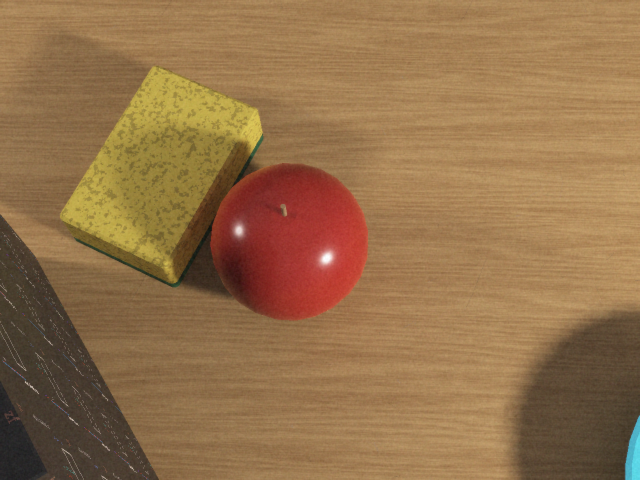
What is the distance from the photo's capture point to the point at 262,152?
0.635m

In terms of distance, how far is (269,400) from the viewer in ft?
1.909

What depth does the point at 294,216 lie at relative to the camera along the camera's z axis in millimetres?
537

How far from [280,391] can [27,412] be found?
0.290 meters

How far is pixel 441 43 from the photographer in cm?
65.6

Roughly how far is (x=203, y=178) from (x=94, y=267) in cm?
8.3

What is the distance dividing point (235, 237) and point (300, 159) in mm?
105

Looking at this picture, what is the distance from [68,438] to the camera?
34.7cm

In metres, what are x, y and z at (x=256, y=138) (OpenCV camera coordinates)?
(-0.036, -0.058, 0.623)

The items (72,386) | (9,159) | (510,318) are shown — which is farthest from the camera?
(9,159)

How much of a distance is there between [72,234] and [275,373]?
13.8cm

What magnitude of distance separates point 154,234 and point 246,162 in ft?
0.252

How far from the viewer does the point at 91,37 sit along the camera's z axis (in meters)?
0.668

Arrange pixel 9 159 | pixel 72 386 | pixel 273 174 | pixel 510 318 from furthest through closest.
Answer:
pixel 9 159 > pixel 510 318 > pixel 273 174 > pixel 72 386

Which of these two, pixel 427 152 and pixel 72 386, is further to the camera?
pixel 427 152

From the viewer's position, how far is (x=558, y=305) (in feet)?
1.949

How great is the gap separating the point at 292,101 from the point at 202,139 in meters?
0.072

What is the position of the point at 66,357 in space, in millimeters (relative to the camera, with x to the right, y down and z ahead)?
(-110, 51, 475)

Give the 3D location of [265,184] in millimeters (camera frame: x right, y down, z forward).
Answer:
(-27, -28, 549)

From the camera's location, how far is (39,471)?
0.279 meters

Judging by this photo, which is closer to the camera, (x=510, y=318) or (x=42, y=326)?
(x=42, y=326)

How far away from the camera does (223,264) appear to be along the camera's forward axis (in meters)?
0.552

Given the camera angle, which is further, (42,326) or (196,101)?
(196,101)
